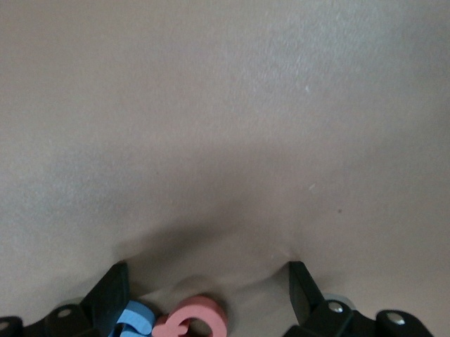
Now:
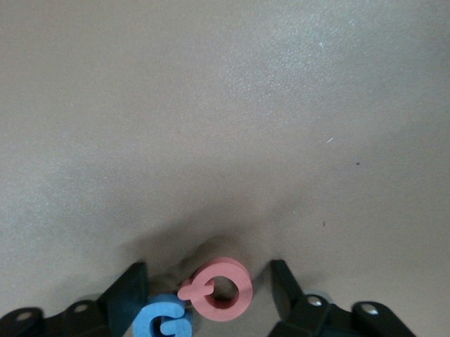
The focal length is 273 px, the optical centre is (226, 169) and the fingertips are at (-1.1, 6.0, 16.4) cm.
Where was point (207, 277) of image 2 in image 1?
[182, 317]
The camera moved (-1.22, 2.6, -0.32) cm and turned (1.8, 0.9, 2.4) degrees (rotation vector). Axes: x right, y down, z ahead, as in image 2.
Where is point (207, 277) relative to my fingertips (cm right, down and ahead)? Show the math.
Match in image 1: (182, 317)
Lens distortion: small
Corrected for the turn = (182, 317) rotated by (-1.8, -0.9, -2.4) degrees = (183, 331)
Disparity in y = 331 - 277 = 54 px
Pixels from centre = 331 - 169 = 162 px
Depth = (focal length × move down - pixels from centre × move ahead) / disparity = (273 × 2.6 - 162 × (-0.32)) / 54 = (709.8 - (-51.84)) / 54 = 761.64 / 54 = 14.1 cm
Right of the camera = (x - centre x) × depth / focal length = (207 - 226) × 14.1 / 273 = -1.0 cm
Down from the camera = (y - centre y) × depth / focal length = (277 - 169) × 14.1 / 273 = 5.6 cm
Offset = (right, down, depth) - fingertips = (-1.0, 5.6, 14.1) - (-1.1, 6.0, 16.4) = (0.1, -0.4, -2.3) cm
Would closing now pinch that exact spot? yes
